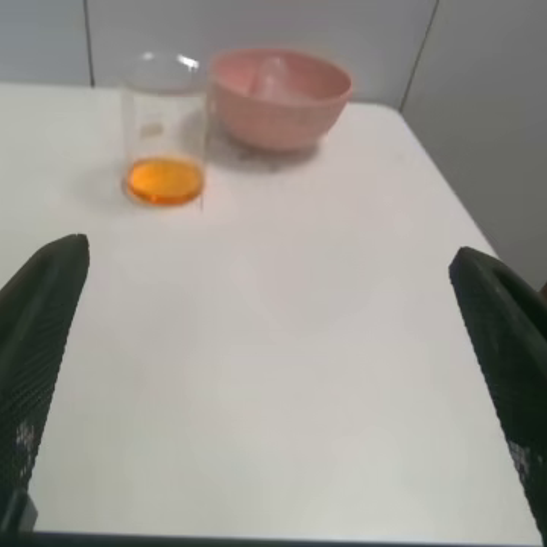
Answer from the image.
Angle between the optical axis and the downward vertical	48°
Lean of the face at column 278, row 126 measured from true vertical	18°
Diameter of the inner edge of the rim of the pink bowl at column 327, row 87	5.4 inches
